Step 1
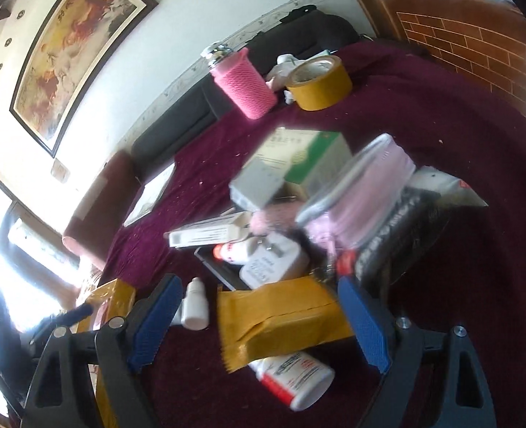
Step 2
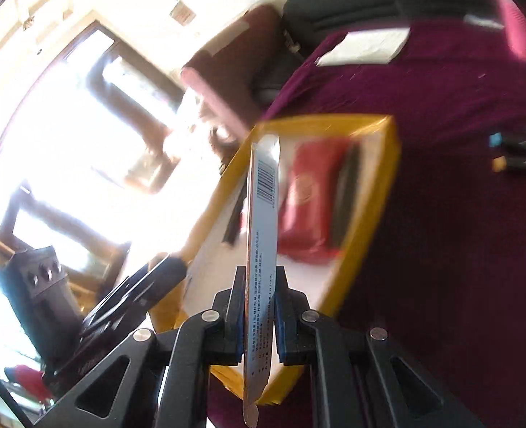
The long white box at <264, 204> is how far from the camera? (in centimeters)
~9.8 cm
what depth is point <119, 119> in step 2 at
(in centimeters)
~230.7 cm
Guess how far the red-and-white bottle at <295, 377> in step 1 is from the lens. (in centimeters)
~10.1 cm
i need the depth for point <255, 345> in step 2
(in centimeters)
~8.3 cm
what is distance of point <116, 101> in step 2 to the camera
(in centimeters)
~218.9 cm
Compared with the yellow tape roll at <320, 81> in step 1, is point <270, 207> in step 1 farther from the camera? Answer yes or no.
No
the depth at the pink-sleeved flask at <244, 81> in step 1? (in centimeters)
~37.2 cm
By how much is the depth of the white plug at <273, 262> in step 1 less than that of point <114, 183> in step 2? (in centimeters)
225.1 cm
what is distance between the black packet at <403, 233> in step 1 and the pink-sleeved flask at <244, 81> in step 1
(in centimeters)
~39.1 cm
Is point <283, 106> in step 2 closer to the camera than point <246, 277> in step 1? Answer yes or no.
No
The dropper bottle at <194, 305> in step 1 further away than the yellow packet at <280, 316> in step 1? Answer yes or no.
Yes
